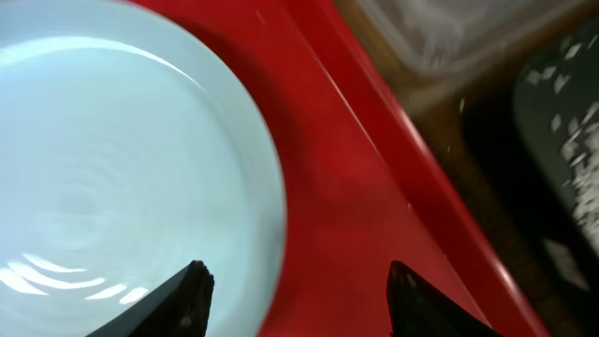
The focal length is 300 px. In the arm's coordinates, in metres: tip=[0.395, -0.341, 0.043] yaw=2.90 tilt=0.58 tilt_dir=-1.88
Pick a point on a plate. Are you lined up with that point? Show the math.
Plate: pixel (142, 191)
Where the gripper would land: (293, 254)
Error right in the picture ≈ -0.067 m
Error up in the picture ≈ 0.028 m
Picture right, in the arm's axes = (cos(yaw), sin(yaw)) = (cos(2.90), sin(2.90)) = (-0.971, 0.239)
Picture up, in the arm's axes = (-sin(yaw), cos(yaw)) = (-0.239, -0.971)
Move = error right * picture right + error up * picture up = -0.067 * (-0.971, 0.239) + 0.028 * (-0.239, -0.971) = (0.058, -0.043) m
Goal = tip + move = (0.395, -0.341) + (0.058, -0.043) = (0.453, -0.384) m
Distance to move = sqrt(0.058^2 + (-0.043)^2) = 0.072 m
Lined up (within 0.02 m)? 0.072 >= 0.02, so no
